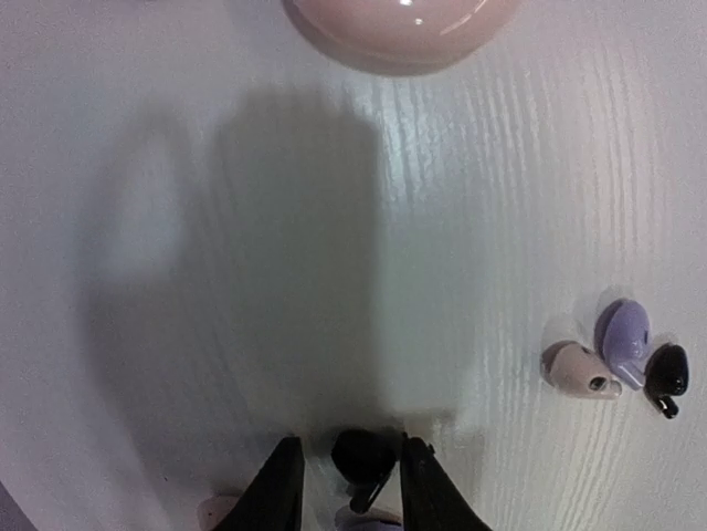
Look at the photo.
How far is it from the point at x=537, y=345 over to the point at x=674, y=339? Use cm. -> Best guess: 5.8 centimetres.
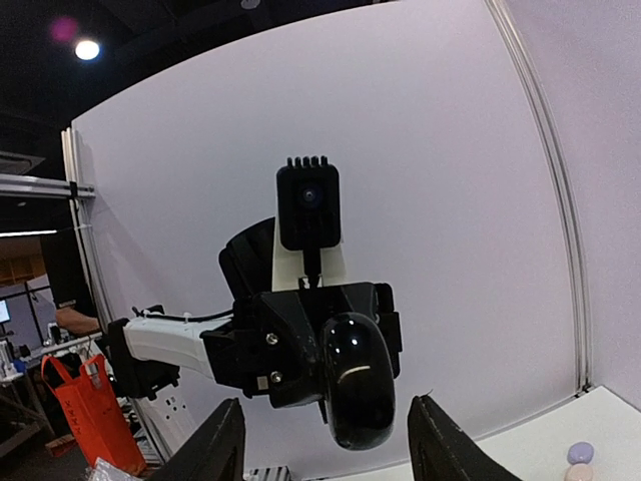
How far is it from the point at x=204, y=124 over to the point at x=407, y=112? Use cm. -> Best guess: 39.7 centimetres.
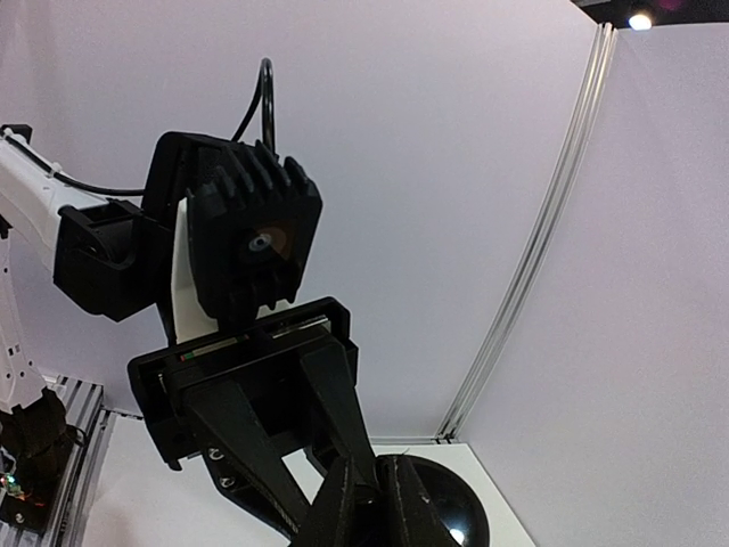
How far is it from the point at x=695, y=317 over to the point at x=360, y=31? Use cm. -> Best guess: 61.7 centimetres.
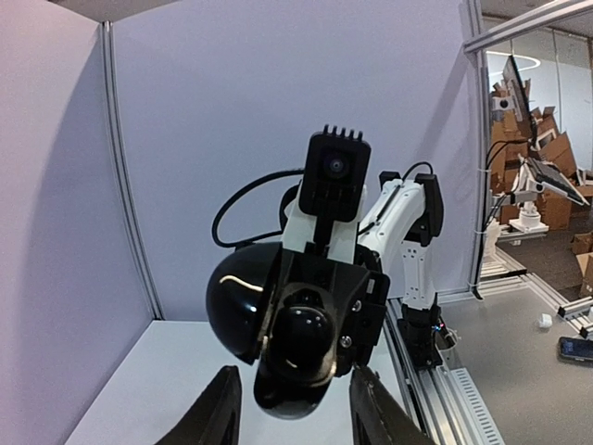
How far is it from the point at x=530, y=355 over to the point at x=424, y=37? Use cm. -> Best guess: 84.3 centimetres.
